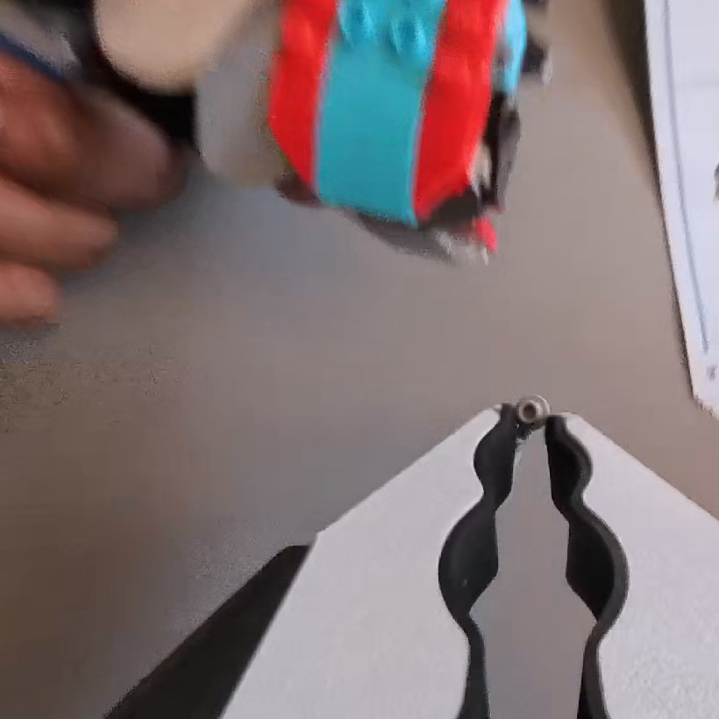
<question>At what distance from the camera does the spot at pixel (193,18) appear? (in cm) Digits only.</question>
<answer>14.6</answer>
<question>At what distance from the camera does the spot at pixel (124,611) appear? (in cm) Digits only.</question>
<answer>19.4</answer>
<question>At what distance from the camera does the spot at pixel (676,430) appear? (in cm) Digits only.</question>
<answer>18.6</answer>
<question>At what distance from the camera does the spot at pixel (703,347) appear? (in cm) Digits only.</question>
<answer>19.1</answer>
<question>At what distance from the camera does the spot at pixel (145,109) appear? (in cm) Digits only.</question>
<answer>18.7</answer>
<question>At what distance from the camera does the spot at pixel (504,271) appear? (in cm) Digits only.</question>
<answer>20.8</answer>
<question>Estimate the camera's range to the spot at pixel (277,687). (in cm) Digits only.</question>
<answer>7.5</answer>
